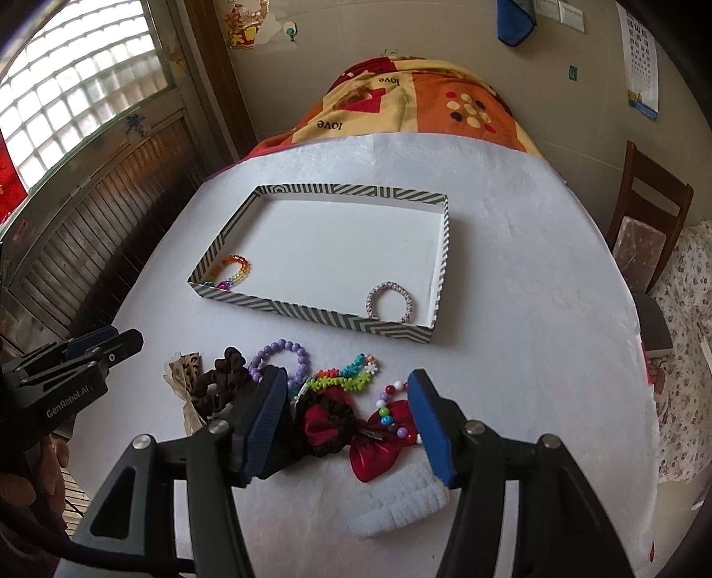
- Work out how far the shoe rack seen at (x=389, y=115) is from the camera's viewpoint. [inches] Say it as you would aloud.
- no shoe rack visible
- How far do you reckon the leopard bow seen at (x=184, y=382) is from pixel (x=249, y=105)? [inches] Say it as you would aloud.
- thirty-five inches
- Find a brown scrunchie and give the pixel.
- (x=220, y=382)
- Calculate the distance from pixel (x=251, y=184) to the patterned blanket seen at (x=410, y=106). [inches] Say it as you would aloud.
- fifteen inches
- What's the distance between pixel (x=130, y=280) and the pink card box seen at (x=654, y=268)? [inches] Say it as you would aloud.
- pink card box not found
